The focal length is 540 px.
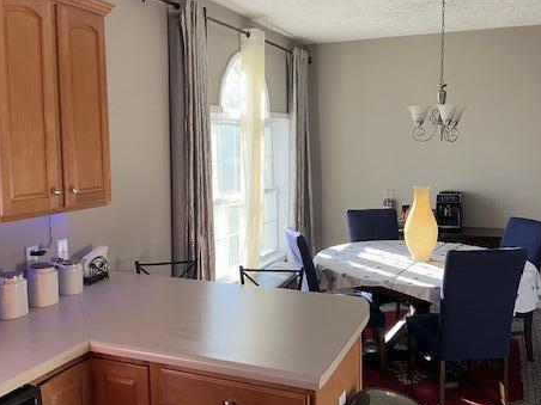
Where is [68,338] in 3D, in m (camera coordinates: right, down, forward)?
(-0.73, 0.49, 1.95)

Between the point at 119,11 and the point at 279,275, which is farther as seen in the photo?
the point at 279,275

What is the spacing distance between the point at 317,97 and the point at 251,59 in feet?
5.61

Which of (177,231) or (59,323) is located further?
(177,231)

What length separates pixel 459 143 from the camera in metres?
5.42

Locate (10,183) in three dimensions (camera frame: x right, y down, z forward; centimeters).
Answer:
(-96, -7, 197)

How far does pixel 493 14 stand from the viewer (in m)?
4.56

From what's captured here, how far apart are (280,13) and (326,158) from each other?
1.97 meters

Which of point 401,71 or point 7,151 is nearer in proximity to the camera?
point 7,151

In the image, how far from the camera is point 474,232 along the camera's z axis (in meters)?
5.10

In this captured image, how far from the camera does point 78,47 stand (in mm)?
2306

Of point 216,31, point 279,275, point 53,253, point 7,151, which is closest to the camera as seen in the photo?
point 7,151

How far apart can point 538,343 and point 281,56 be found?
341 centimetres

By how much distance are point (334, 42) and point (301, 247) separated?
3.01 meters

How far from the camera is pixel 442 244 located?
438cm

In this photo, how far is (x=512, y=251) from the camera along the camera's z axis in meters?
3.01

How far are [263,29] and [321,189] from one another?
195 cm

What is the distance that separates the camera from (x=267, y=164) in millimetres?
5425

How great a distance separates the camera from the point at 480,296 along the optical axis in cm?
307

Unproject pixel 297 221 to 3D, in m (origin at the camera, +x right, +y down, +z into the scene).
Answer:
(0.27, 0.19, 5.34)

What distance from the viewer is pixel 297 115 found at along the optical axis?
17.7ft

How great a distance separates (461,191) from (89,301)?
13.5ft

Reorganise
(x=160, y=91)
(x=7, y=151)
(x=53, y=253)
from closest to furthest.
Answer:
(x=7, y=151) → (x=53, y=253) → (x=160, y=91)
